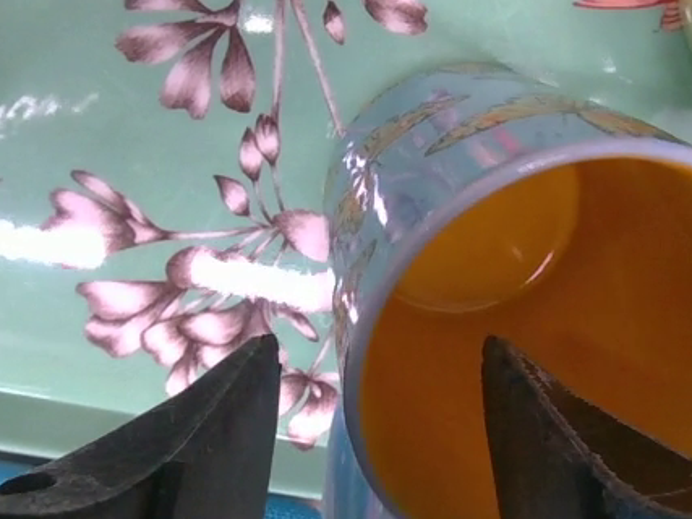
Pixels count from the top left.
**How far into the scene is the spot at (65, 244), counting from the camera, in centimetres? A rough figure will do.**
23

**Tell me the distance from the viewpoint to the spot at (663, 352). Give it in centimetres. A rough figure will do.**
16

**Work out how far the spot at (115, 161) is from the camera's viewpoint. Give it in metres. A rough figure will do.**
0.22

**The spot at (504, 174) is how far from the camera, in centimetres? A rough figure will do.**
11

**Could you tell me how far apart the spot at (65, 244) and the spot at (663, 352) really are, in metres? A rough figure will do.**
0.18

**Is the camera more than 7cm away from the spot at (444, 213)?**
yes

